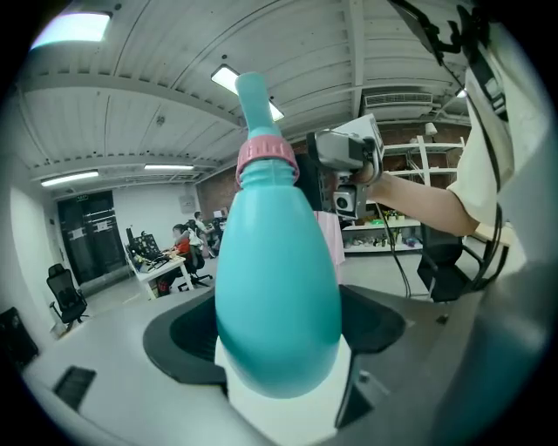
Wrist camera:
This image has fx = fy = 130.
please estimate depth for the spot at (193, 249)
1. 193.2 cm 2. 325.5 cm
1
